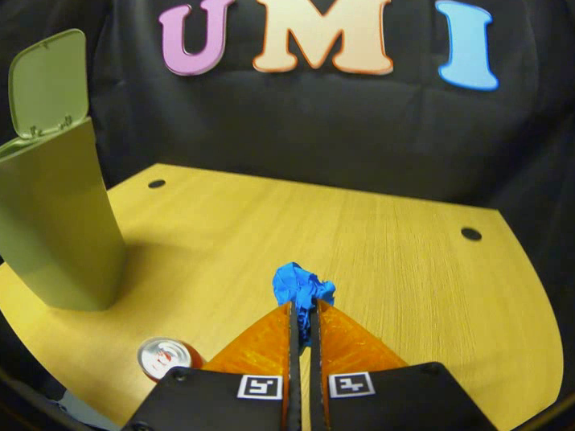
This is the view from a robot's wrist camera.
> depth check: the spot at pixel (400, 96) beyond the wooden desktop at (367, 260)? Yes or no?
yes
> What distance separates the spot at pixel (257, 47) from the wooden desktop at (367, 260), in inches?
about 25.8 inches
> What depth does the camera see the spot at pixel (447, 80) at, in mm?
about 489 millimetres
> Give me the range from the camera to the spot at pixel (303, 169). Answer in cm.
about 75.2 centimetres
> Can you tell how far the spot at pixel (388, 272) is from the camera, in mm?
about 424 millimetres
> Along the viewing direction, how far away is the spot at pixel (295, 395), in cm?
about 6.8 centimetres
